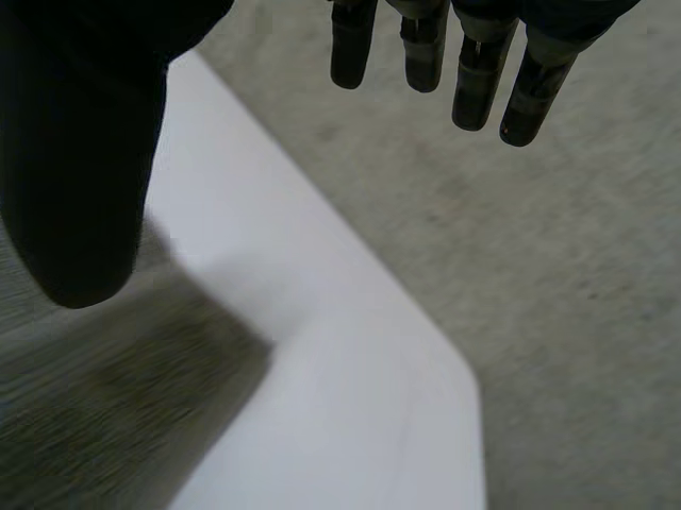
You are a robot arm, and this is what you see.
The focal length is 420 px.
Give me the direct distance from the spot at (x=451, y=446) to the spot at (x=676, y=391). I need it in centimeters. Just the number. 39.2
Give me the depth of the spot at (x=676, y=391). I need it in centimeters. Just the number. 60.6
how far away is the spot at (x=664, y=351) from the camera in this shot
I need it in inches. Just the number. 23.4
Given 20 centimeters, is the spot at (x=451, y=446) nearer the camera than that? No.
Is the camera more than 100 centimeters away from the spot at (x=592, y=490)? No.
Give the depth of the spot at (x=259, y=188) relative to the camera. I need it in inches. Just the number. 21.1
